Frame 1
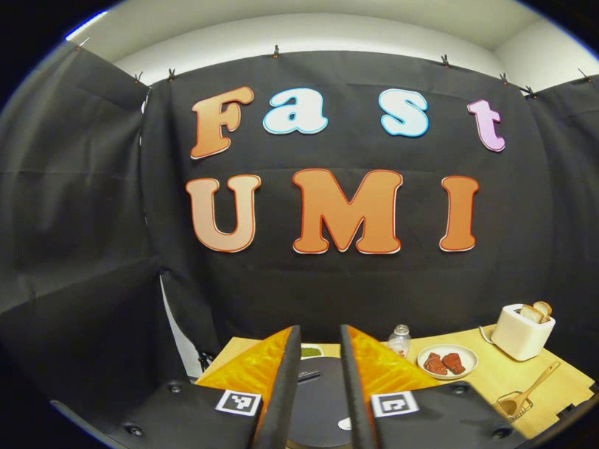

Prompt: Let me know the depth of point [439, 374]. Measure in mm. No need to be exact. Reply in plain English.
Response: The camera sees point [439, 374] at a depth of 444 millimetres.

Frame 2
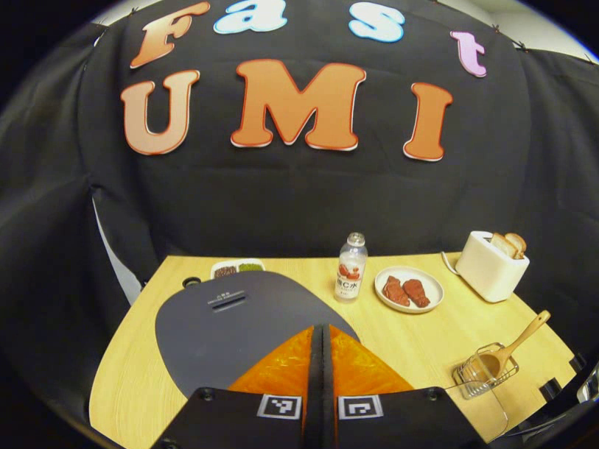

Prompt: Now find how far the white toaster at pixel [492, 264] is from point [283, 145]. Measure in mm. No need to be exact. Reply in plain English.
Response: The real-world distance between point [283, 145] and the white toaster at pixel [492, 264] is approximately 690 millimetres.

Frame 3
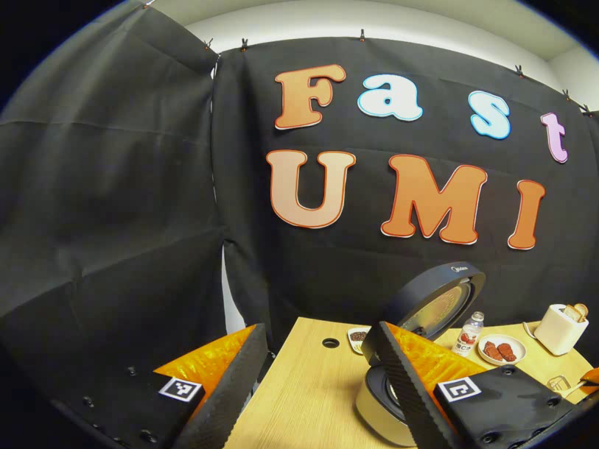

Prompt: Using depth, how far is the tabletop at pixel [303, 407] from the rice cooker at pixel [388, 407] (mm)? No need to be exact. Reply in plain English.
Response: Measured point to point, the tabletop at pixel [303, 407] and the rice cooker at pixel [388, 407] are 251 millimetres apart.

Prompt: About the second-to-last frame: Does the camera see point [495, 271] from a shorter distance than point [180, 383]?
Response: no

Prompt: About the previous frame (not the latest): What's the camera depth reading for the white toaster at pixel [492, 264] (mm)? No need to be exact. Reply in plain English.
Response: Relative to the camera, the white toaster at pixel [492, 264] sits at a depth of 469 millimetres.

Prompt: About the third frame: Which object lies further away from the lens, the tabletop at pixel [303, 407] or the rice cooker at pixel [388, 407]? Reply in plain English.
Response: Comparing the tabletop at pixel [303, 407] with the rice cooker at pixel [388, 407], the object at greater depth is the tabletop.

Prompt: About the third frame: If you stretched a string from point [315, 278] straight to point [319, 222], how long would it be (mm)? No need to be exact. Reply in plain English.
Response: A straight line from point [315, 278] to point [319, 222] would be 247 millimetres long.

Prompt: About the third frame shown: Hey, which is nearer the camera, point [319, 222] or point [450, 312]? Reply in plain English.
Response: Comparing how far point [319, 222] and point [450, 312] are from the camera, the nearer is point [450, 312].

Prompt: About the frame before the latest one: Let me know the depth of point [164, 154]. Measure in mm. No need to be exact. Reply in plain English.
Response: From the lens, point [164, 154] is about 633 millimetres away.

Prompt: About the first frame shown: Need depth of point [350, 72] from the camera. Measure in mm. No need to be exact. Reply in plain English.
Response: From where the picture was taken, point [350, 72] is about 720 millimetres away.

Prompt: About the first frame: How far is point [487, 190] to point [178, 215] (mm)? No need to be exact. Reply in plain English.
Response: The actual distance between point [487, 190] and point [178, 215] is close to 1234 millimetres.

